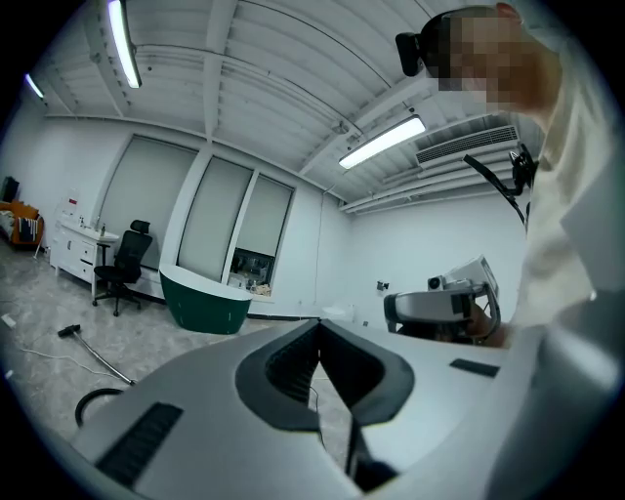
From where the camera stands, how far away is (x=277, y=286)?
8.368ft

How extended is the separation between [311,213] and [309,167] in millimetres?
892

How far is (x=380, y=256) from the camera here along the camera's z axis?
2.535 m

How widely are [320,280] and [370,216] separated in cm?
170.5

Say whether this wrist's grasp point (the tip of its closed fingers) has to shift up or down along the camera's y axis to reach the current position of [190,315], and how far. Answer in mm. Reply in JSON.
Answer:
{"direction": "down", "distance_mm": 720}

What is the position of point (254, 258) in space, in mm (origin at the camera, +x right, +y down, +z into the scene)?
(-1088, 161, 2553)

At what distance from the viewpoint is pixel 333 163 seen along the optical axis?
7.488 feet

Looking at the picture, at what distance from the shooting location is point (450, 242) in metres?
1.596

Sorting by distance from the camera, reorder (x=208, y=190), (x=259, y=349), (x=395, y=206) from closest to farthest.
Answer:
(x=259, y=349)
(x=208, y=190)
(x=395, y=206)

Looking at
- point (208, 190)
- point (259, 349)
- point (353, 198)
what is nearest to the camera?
point (259, 349)

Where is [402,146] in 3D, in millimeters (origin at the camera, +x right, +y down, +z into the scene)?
(1177, -1370, 1558)

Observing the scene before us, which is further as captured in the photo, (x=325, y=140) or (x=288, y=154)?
(x=288, y=154)

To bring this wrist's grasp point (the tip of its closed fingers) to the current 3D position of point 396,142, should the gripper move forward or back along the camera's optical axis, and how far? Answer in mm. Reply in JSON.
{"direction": "forward", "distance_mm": 1155}

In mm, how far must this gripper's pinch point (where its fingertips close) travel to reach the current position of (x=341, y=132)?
1737

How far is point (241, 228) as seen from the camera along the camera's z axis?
2.396 m

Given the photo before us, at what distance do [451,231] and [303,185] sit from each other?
8.762 ft

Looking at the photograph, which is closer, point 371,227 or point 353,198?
point 371,227

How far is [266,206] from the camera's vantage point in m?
2.599

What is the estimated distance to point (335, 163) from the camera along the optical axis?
227.5 cm

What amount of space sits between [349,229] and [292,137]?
7.296 feet

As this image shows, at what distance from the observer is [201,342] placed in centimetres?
123.2

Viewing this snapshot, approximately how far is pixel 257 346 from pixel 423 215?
269.6 cm

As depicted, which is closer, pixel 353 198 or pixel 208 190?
pixel 208 190

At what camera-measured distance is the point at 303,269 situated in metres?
2.792

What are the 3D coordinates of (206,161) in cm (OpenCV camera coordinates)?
(-177.7, -145.0, 189.2)

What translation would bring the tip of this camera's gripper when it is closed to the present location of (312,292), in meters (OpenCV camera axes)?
(-0.039, 0.811, 2.771)

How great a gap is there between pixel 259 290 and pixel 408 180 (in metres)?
3.067
